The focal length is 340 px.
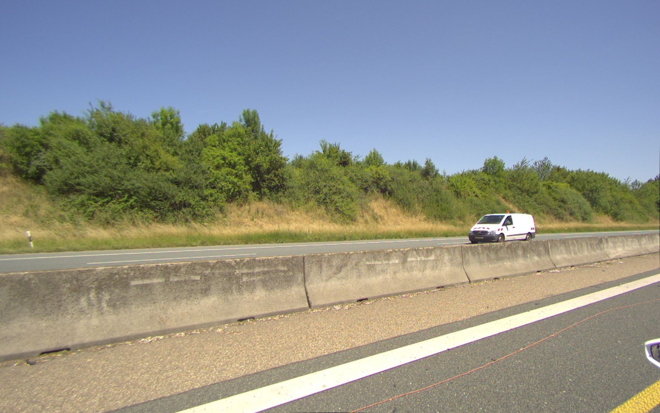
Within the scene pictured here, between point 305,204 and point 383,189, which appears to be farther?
point 383,189

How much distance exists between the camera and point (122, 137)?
80.7ft

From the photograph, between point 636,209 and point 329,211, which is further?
point 636,209

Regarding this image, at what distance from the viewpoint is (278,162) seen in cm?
3209

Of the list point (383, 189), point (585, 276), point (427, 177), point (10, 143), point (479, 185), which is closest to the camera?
point (585, 276)

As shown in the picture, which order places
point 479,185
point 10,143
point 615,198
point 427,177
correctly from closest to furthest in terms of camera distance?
point 10,143
point 427,177
point 479,185
point 615,198

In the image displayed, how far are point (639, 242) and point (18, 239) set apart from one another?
28.1 meters

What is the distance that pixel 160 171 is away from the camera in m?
24.5

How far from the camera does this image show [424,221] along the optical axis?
1464 inches

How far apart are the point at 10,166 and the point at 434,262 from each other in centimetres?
2956

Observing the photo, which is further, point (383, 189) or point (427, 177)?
point (427, 177)

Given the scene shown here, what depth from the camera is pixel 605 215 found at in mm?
68003

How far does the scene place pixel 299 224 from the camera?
2478 cm

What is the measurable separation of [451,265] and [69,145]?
25.7 meters

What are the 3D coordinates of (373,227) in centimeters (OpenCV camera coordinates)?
(355, 151, 2907)

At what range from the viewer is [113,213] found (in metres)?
21.4

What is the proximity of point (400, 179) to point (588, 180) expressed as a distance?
51508 mm

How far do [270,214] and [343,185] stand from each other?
28.6 feet

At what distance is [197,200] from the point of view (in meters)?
24.8

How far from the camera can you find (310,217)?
98.4 feet

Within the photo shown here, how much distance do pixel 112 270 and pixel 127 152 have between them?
17992 millimetres

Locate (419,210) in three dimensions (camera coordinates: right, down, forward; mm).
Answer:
(10112, 125, 39251)

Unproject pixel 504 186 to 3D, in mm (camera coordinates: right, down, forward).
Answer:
(28294, -3625, 55780)
